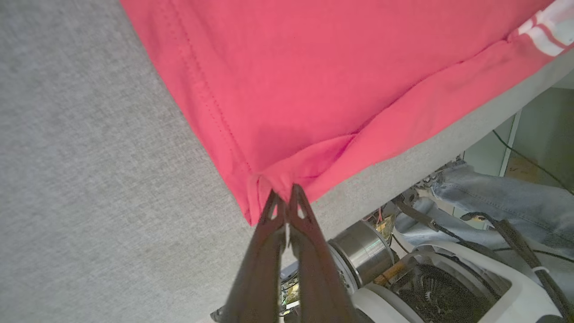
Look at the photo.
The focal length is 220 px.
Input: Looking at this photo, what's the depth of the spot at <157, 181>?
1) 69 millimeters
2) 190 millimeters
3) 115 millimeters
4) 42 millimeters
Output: 3)
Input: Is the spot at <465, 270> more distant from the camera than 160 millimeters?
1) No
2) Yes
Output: 2)
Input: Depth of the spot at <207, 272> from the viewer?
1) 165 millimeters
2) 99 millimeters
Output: 1)
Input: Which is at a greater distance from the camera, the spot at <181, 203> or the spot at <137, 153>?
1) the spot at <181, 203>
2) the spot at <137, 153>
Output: 1)
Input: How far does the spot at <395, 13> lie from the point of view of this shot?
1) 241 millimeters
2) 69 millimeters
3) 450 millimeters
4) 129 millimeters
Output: 4)
